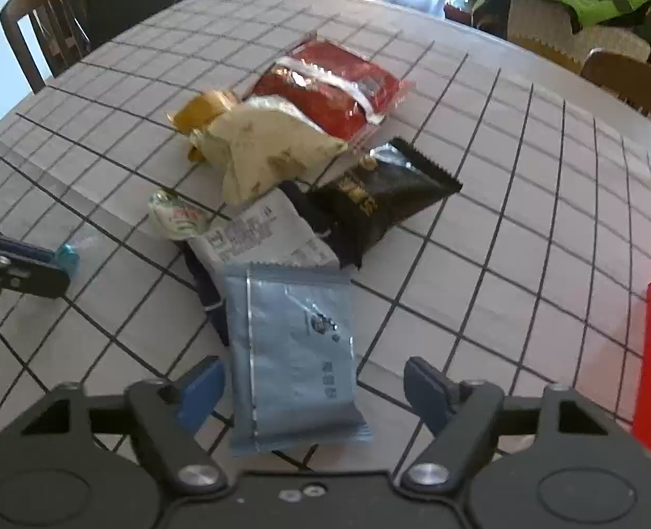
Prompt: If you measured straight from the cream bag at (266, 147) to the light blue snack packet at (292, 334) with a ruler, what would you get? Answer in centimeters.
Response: Around 10.7 cm, point to point.

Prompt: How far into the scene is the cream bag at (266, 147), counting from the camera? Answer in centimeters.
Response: Looks like 20.9 cm.

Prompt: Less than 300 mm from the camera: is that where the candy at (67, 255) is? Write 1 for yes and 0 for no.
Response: 1

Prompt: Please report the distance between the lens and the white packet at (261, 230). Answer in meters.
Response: The camera is 0.203 m from the white packet at (261, 230).

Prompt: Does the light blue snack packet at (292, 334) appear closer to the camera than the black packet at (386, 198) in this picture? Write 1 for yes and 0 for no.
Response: 1

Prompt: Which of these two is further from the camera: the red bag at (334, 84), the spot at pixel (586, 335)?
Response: The red bag at (334, 84) is more distant.

